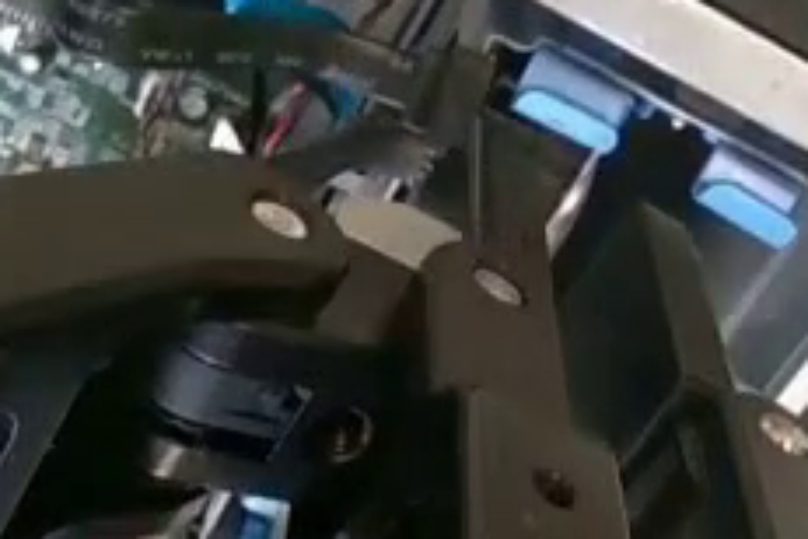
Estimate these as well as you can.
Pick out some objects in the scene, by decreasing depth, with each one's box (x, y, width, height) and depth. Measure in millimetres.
- blue plastic latch: [693, 147, 108, 105]; 207 mm
- blue plastic latch: [511, 49, 126, 105]; 202 mm

